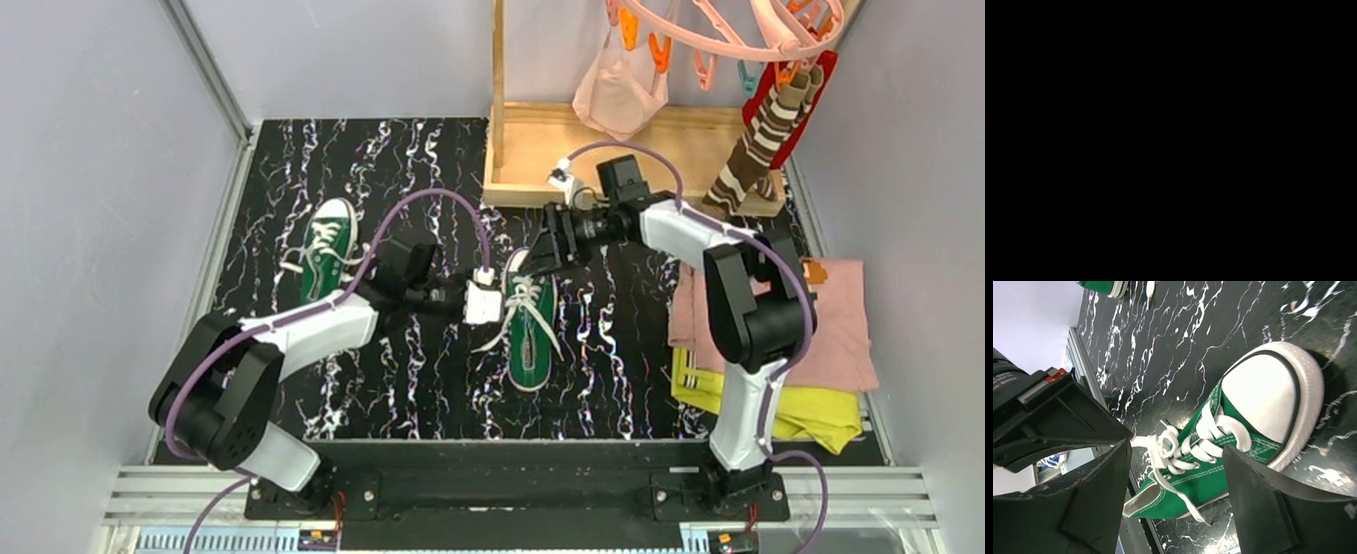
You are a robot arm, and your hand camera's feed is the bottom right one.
Along the approach axis only, how far from the fingertips to the toe cap at pixel 1266,395, in centimeters? Round it. Number only.
3
How far left or right of the fingertips is the toe cap at pixel 1266,395, in centimeters? Round it. Number only. Use signs: + is left.
-7
